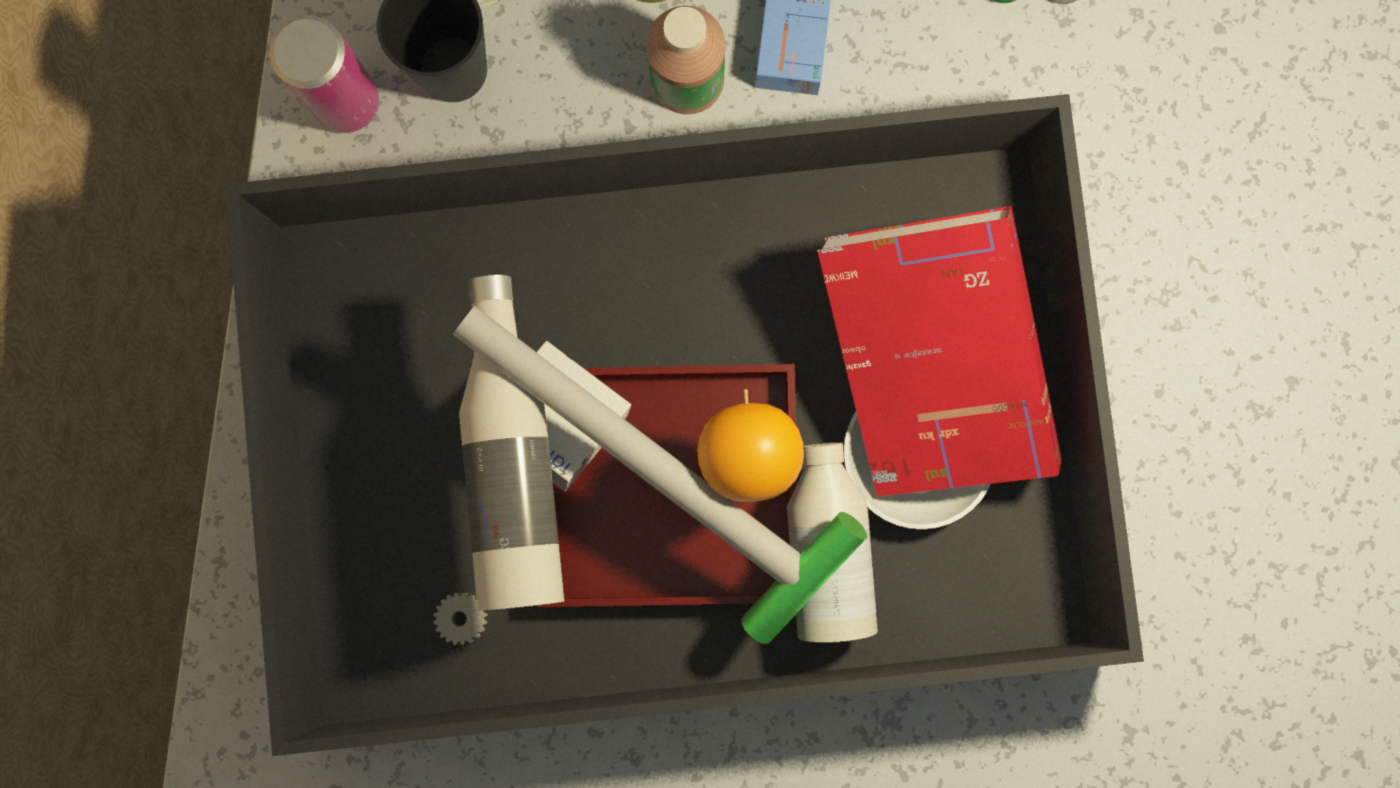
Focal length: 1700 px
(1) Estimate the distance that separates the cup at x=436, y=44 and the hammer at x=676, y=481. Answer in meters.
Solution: Around 0.41m, point to point.
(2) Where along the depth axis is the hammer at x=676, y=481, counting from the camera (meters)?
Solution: 1.17m, roughly.
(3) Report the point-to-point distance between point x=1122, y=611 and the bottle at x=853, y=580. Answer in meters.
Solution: Approximately 0.19m.
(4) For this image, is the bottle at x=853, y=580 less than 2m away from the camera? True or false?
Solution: true
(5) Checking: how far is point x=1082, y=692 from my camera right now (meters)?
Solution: It's 1.28m away.
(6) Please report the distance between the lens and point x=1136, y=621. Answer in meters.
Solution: Around 1.16m.
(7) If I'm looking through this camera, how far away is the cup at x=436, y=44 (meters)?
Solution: Depth: 1.33m.
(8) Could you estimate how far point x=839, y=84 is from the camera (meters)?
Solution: Maybe 1.32m.
